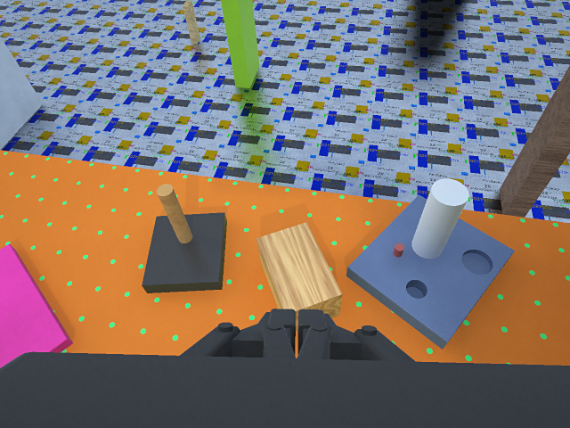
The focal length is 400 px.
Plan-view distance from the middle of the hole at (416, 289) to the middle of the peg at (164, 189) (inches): 7.6
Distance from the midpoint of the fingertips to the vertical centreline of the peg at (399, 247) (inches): 5.6
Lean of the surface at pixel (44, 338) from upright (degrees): 90
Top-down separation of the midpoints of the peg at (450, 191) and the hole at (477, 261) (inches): 1.5
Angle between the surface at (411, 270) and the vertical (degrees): 90
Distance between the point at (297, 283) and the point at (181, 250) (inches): 4.3
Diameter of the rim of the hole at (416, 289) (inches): 0.6
